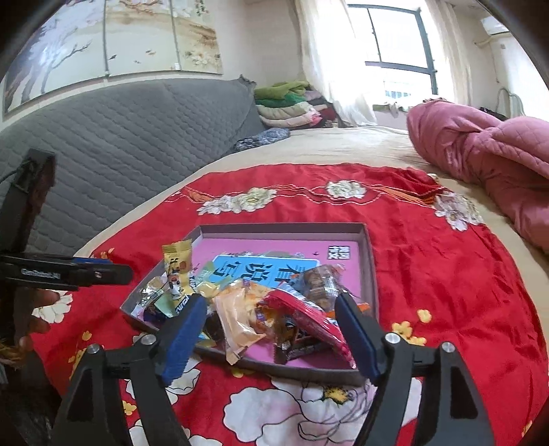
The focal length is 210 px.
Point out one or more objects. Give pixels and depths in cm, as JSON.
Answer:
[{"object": "grey headboard", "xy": [130, 137], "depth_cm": 65.1}]

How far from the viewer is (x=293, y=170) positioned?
62.8cm

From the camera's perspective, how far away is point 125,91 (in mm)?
581

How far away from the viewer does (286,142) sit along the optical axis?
1209 millimetres

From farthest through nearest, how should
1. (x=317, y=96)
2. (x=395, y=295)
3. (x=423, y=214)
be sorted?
(x=317, y=96), (x=423, y=214), (x=395, y=295)

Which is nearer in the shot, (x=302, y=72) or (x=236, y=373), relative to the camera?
(x=236, y=373)

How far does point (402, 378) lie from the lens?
0.151 feet

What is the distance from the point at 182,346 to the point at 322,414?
133 mm

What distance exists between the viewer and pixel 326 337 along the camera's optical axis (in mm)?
149

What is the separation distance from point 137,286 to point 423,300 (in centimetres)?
37.4

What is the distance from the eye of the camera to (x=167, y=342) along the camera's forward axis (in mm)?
70

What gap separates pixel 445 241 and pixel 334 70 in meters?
2.639

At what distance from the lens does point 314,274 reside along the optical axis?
21.6 cm

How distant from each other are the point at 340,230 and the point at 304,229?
0.189ft

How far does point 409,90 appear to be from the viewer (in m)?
2.148

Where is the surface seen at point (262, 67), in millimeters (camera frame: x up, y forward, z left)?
(2253, 2063, 122)

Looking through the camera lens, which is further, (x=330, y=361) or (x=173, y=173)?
(x=173, y=173)

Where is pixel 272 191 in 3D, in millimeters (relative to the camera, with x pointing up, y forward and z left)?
(120, 516, -1)
